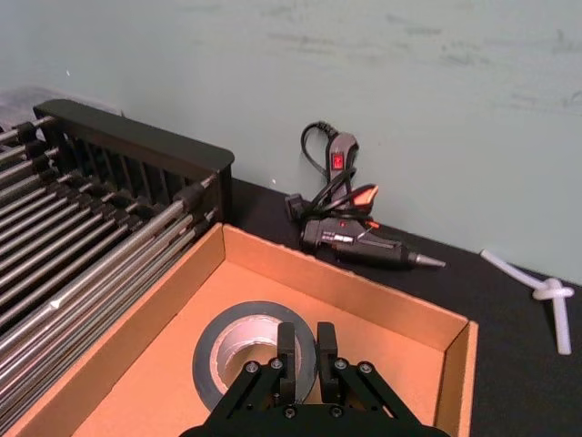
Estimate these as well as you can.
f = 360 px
Question: I'd like the distance from the camera to the spot at pixel x=242, y=17. In millimeters, please.
Answer: 304

Question: When you look at this photo, can you tell me which of the two, the spot at pixel x=219, y=330 or the spot at pixel x=418, y=334, is positioned farther away from the camera that took it?
Answer: spot at pixel x=418, y=334

Question: From the camera, how far is the spot at pixel x=52, y=18, in millimeters?
Answer: 404

Question: Which would the camera see as farther away: the spot at pixel x=101, y=24 or the spot at pixel x=215, y=190?
Answer: spot at pixel x=101, y=24

Question: Find the distance between the spot at pixel x=418, y=334 and the spot at pixel x=384, y=28. In millimeters, please.
Answer: 224

Question: Looking at this photo, what's the depth of the spot at pixel x=384, y=28, in millimeters?
Answer: 260

Question: How far is it from the spot at pixel x=219, y=330 over to the spot at pixel x=101, y=24, in millimeters?
Answer: 369

